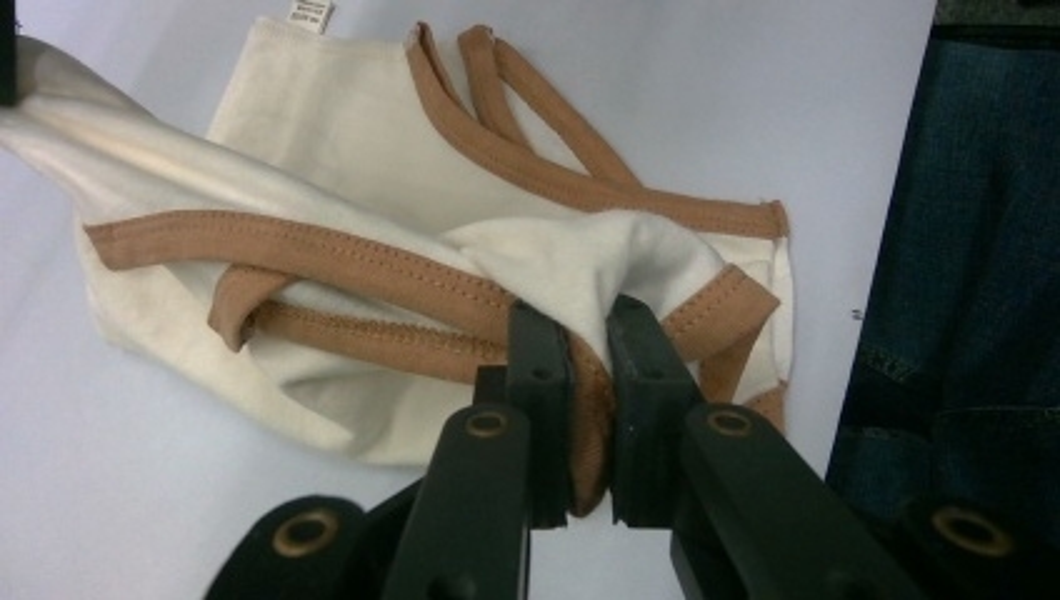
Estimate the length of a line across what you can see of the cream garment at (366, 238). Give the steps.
Physical size ≈ 12.2 cm
Edges: (278, 425), (424, 119)
Apparent size = sqrt((424 - 278)^2 + (425 - 119)^2) = 339 px
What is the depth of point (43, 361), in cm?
21.3
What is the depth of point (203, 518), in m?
0.181
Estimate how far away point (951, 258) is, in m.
0.233
